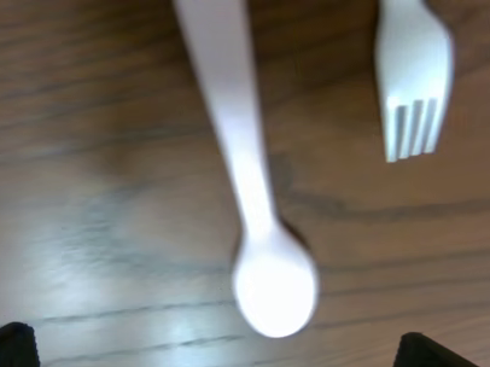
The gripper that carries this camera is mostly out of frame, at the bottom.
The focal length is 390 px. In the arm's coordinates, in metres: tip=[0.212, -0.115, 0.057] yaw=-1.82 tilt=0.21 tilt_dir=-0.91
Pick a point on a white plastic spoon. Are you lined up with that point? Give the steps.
White plastic spoon: at (273, 275)
Where the gripper would land: (191, 253)
Offset right in the image: about 0.036 m
Offset up in the image: about -0.011 m
Image right, in the arm's axes = (cos(yaw), sin(yaw)) = (cos(-1.82), sin(-1.82)) = (-0.247, -0.969)
Image up, in the arm's axes = (-sin(yaw), cos(yaw)) = (0.969, -0.247)
Move = offset right * image right + offset up * image up = 0.036 * (-0.247, -0.969) + (-0.011) * (0.969, -0.247) = (-0.020, -0.032) m
New position = tip + move = (0.212, -0.115) + (-0.020, -0.032) = (0.192, -0.147) m
Length of the move = sqrt((-0.020)^2 + (-0.032)^2) = 0.038 m
Lined up (within 0.02 m)? 0.038 >= 0.02, so no
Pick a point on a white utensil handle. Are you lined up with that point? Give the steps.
White utensil handle: at (220, 47)
Where the gripper would land: (191, 253)
Offset right in the image: about 0.011 m
Offset up in the image: about 0.080 m
Image right, in the arm's axes = (cos(yaw), sin(yaw)) = (cos(-1.82), sin(-1.82)) = (-0.247, -0.969)
Image up, in the arm's axes = (-sin(yaw), cos(yaw)) = (0.969, -0.247)
Move = offset right * image right + offset up * image up = 0.011 * (-0.247, -0.969) + 0.080 * (0.969, -0.247) = (0.075, -0.030) m
New position = tip + move = (0.212, -0.115) + (0.075, -0.030) = (0.287, -0.145) m
Length of the move = sqrt(0.075^2 + (-0.030)^2) = 0.081 m
Lined up (within 0.02 m)? 0.081 >= 0.02, so no
